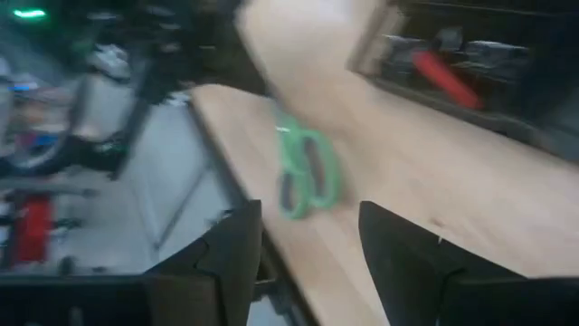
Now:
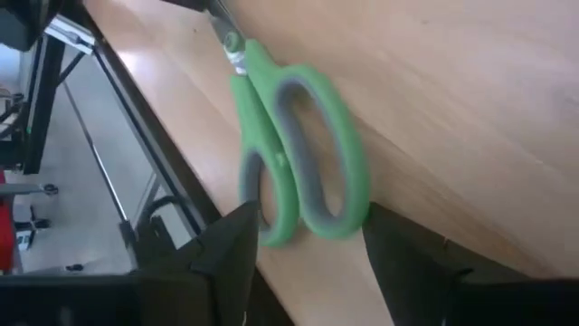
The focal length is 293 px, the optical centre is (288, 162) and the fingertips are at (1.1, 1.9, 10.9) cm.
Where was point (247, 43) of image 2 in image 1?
[288, 117]
